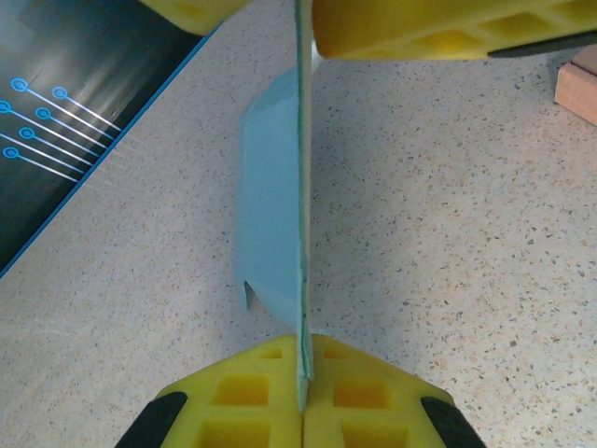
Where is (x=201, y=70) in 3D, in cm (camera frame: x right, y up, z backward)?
(-13.2, 20.9, -49.5)

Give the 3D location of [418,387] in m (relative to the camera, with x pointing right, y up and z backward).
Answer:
(0.022, -0.030, -0.065)

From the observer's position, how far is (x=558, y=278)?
0.783 feet

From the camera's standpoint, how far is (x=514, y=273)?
0.251 metres

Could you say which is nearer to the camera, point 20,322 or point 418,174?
point 418,174

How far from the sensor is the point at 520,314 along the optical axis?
0.796ft

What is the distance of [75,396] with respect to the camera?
1.365ft

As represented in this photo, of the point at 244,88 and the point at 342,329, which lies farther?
the point at 244,88

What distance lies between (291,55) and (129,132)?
27.4 centimetres

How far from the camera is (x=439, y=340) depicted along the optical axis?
0.261m

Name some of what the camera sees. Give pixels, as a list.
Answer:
- paper box (275, 215)

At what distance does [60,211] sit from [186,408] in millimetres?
610

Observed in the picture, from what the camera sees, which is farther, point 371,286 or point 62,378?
point 62,378

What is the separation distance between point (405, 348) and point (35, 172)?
56.5 cm

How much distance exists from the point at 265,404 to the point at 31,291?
1.978 ft

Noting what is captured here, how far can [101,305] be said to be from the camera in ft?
1.454

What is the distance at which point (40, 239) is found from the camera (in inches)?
21.99

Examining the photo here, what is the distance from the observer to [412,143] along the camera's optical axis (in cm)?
31.7
